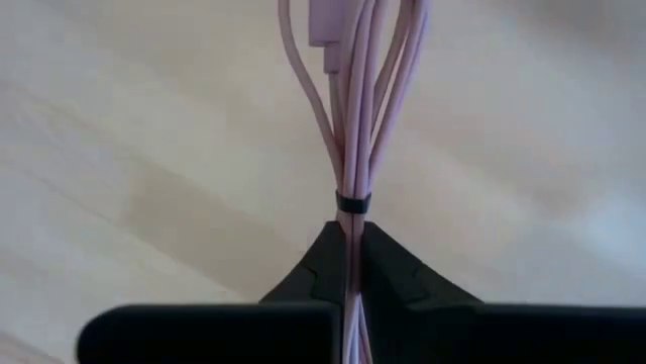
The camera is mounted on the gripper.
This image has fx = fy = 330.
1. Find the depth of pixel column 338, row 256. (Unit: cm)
7.9 centimeters.
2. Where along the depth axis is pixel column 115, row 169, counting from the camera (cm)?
19.1 centimeters.
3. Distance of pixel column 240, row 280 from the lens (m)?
0.195 meters.
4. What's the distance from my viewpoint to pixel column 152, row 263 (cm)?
19.5 centimeters.
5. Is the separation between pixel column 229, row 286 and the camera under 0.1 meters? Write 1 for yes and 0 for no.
0
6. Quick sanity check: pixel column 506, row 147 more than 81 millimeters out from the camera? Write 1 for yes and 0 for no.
1
